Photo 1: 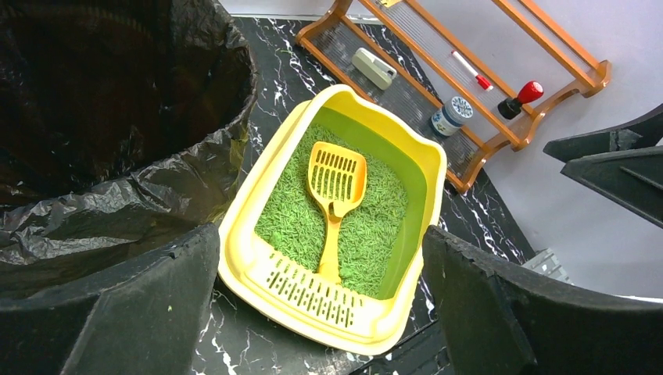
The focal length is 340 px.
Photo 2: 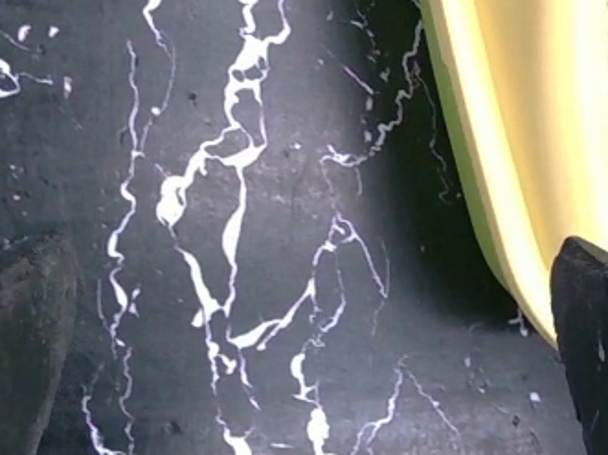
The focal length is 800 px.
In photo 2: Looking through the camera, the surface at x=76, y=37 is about 32.7 cm away.
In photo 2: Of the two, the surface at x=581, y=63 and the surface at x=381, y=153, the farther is the surface at x=381, y=153.
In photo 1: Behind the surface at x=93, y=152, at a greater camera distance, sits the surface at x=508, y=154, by 38.6 cm.
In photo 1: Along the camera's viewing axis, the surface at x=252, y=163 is 56.5 cm out.
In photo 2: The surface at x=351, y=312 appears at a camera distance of 34.0 cm.
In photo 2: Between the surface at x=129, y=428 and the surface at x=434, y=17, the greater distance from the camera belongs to the surface at x=129, y=428.
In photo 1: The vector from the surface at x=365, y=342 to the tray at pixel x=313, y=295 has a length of 8.5 cm.
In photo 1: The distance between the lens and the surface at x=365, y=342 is 41.1 cm.
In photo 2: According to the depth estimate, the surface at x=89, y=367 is 31.8 cm from the camera.
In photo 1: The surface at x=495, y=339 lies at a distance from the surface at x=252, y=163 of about 51.3 cm.
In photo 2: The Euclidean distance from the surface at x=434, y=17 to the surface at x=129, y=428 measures 19.6 cm.
